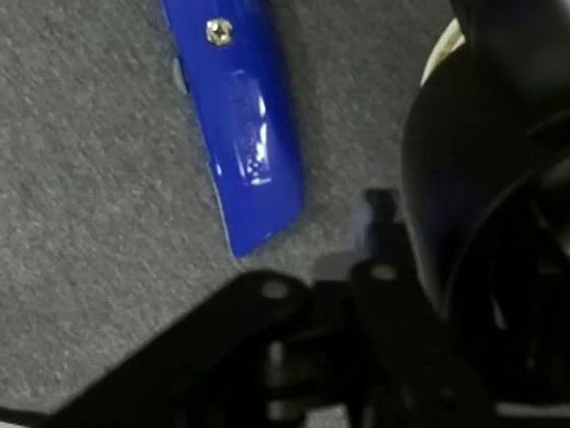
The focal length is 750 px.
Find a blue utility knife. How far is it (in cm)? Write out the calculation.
Pixel: (225, 55)
Edge pixels: (178, 55), (277, 29)
Span in the image = sqrt((277 - 178)^2 + (55 - 29)^2) = 102 px
True span: about 3.4 cm
Distance from the camera = focal length * true span / span in the image = 750 * 3.4 / 102 = 25.0 cm
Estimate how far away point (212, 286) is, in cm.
30.1
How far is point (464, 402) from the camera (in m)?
0.089
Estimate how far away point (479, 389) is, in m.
0.091
